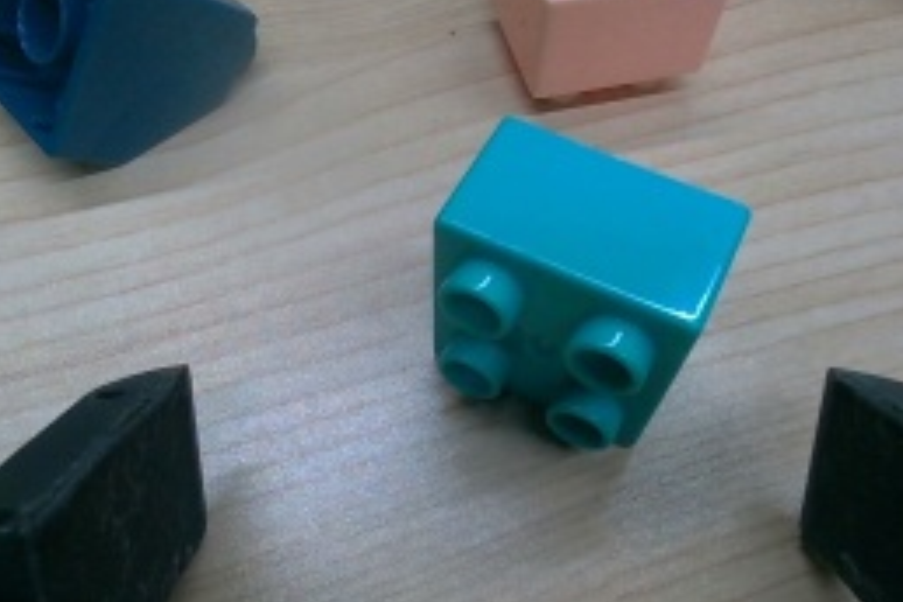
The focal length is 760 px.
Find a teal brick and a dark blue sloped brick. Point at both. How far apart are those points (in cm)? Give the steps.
Teal brick: at (589, 278), depth: about 8.3 cm
Dark blue sloped brick: at (106, 50), depth: about 11.6 cm
Gap in the image plane: about 7.7 cm
Depth gap = 11.6 - 8.3 = 3.3 cm
Distance = sqrt(gap in the image plane^2 + depth gap^2) = sqrt(7.7^2 + 3.3^2) = 8.4 cm
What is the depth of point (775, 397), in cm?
11.1
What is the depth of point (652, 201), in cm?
8.7
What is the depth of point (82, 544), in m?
0.063
